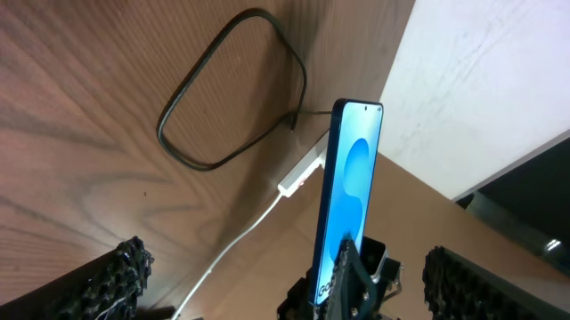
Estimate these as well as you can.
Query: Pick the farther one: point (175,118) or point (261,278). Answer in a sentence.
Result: Between point (175,118) and point (261,278), the object deeper in the scene is point (261,278).
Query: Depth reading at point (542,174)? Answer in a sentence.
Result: The camera depth at point (542,174) is 0.725 m.
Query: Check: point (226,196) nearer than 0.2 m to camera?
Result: no
